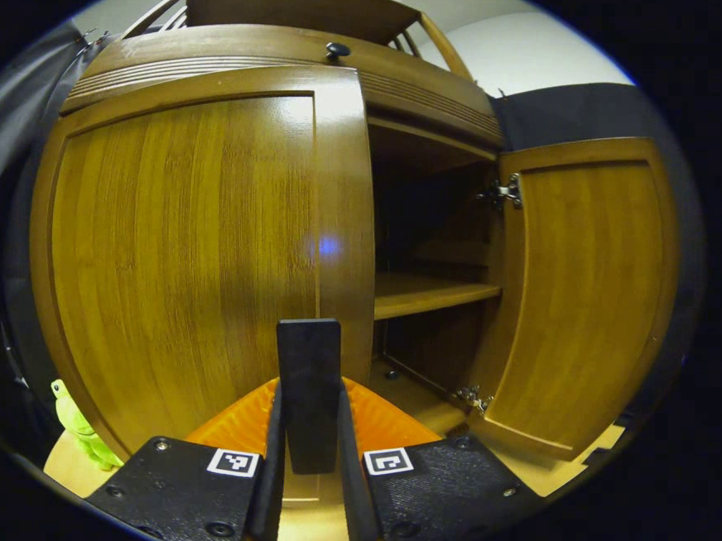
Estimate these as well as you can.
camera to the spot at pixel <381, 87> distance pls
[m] 0.210 meters.
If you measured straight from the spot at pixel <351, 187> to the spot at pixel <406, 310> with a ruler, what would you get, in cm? 15.7 centimeters.
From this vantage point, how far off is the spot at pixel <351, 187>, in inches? 6.3 inches.
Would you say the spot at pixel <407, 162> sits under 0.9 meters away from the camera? Yep.
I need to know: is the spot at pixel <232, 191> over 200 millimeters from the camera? Nope.
